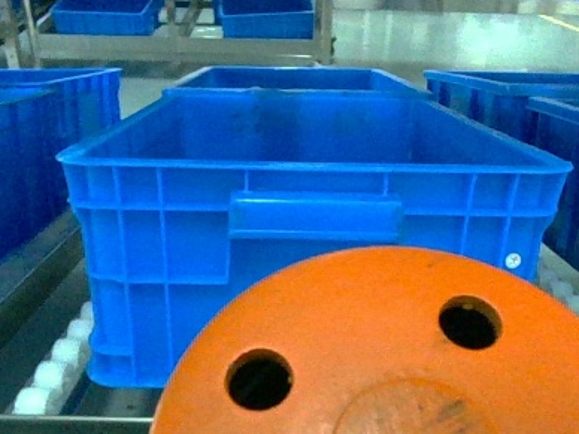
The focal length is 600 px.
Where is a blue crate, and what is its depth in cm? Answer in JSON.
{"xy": [191, 203], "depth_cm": 36.5}
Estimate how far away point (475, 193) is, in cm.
36.3
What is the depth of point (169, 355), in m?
0.410
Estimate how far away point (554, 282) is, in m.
0.610
